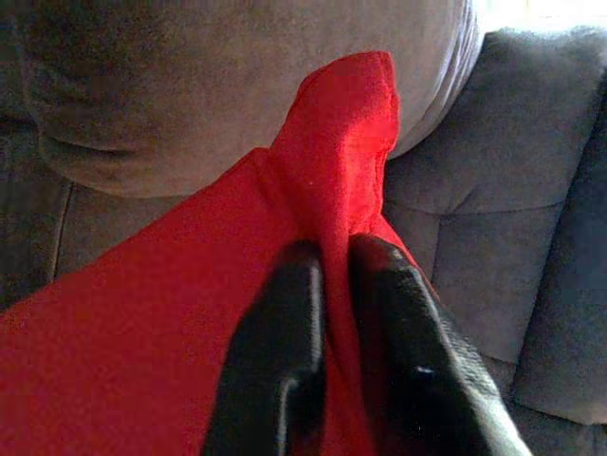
For the log: distance between the surface at <316, 175> and the surface at <501, 213>? Give it in mm.
583 mm
What is the direct line distance between the surface at <197, 213> and the surface at <469, 161>? Give it in mm.
538 mm
What's the depth of the surface at <538, 48> in this frame? Give it in mm.
545 mm
I wonder if the surface at <469, 161> is further away from the camera than the surface at <316, 175>.
Yep
